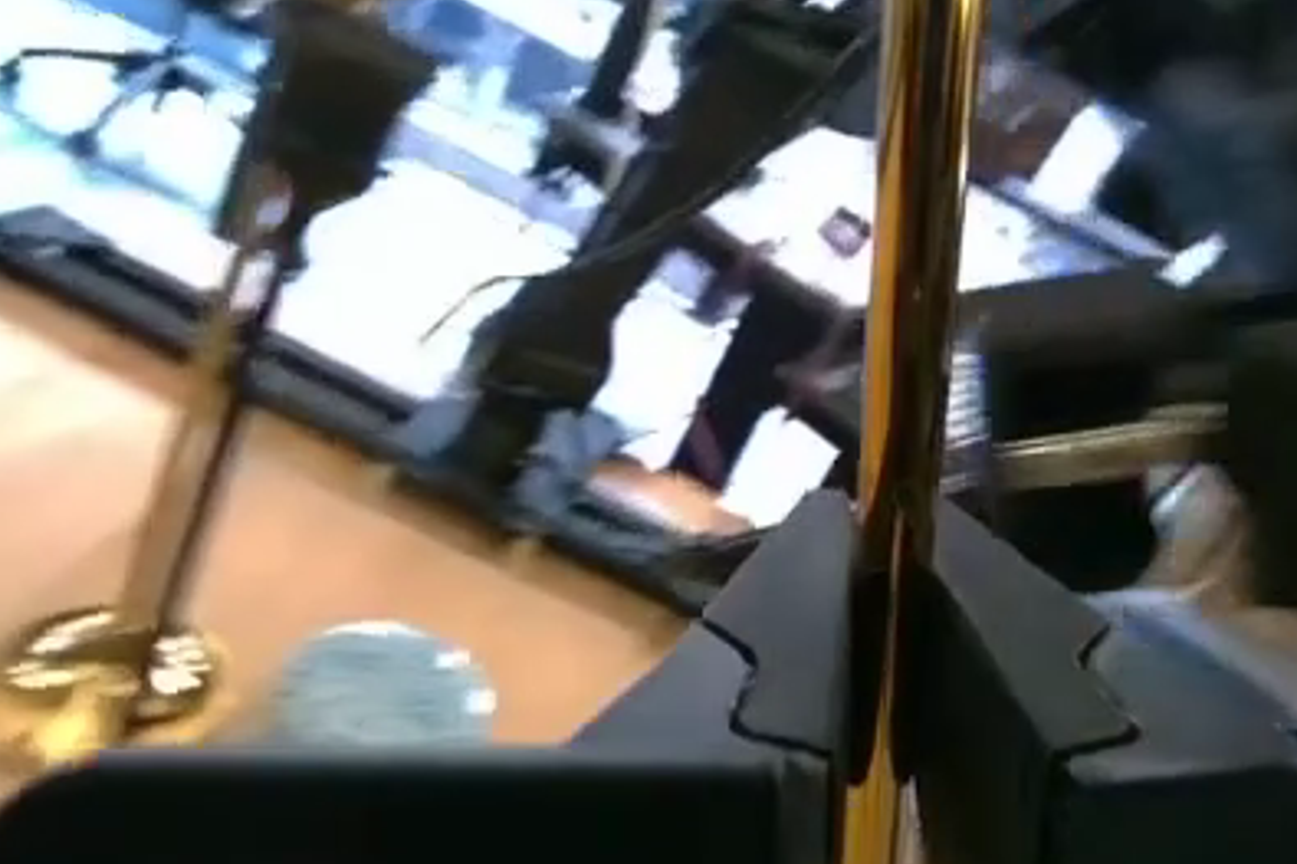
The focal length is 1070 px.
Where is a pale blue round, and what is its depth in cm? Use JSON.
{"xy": [389, 688], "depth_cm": 32.3}
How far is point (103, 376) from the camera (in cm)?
68.5
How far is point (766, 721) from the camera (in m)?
0.061
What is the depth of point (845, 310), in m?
1.053
